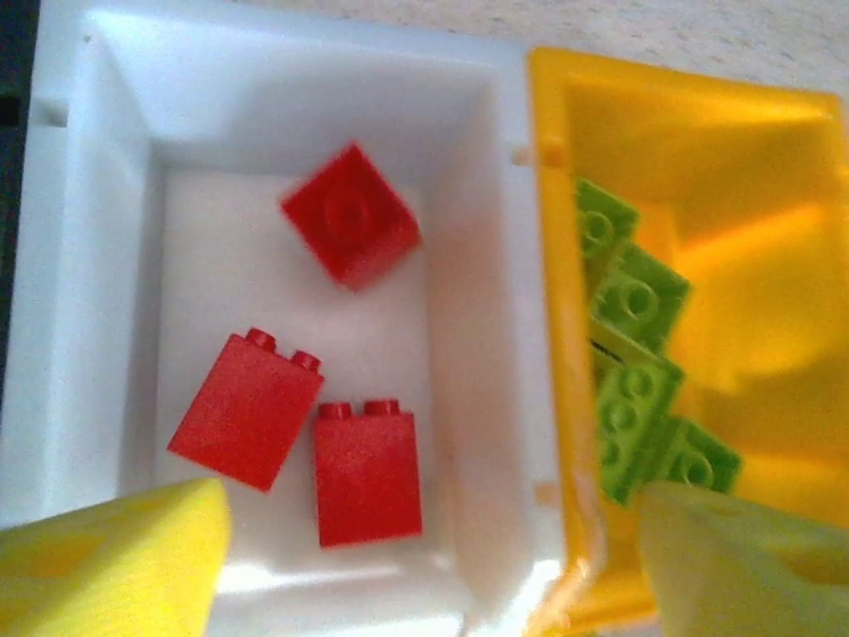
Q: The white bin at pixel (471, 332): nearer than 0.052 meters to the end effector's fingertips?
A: No.
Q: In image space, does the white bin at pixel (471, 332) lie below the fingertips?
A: No.
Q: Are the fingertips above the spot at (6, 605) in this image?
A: Yes.
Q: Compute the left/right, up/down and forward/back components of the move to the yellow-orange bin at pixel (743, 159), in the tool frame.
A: 0.119 meters right, 0.037 meters up, 0.138 meters forward.
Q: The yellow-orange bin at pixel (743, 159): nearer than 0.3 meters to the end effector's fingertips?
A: Yes.
